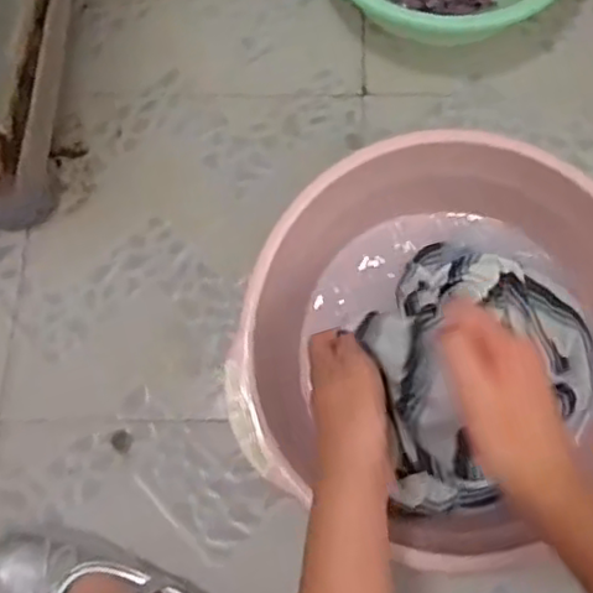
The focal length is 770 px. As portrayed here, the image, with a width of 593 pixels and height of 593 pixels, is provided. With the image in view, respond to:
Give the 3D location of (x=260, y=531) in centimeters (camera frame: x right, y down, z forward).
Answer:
(-2.4, 17.4, 63.2)

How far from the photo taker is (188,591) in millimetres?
636

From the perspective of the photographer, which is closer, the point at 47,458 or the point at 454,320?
the point at 454,320

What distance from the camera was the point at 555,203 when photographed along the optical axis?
1.951 ft

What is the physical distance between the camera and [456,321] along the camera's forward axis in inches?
16.91

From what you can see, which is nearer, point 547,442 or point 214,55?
point 547,442

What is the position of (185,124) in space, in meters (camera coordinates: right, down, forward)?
(-0.106, -0.166, 0.737)

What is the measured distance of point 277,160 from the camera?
715 millimetres

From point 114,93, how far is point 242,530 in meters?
0.407

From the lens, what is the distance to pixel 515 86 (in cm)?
74.0

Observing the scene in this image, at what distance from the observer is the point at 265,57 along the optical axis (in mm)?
755

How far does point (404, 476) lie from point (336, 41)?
16.83 inches

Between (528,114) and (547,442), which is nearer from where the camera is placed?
(547,442)

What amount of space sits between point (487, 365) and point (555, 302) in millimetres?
256

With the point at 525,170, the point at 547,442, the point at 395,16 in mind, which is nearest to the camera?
the point at 547,442

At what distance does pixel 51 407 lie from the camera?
0.709 m

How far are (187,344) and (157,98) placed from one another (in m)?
0.236

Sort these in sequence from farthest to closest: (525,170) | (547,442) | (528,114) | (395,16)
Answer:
(528,114) → (395,16) → (525,170) → (547,442)

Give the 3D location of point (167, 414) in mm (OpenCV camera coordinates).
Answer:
(-106, 95, 699)

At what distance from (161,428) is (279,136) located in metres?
0.278

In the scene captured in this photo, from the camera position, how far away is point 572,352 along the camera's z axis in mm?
638

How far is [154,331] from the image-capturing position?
0.712m

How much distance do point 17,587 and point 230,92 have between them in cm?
44.1
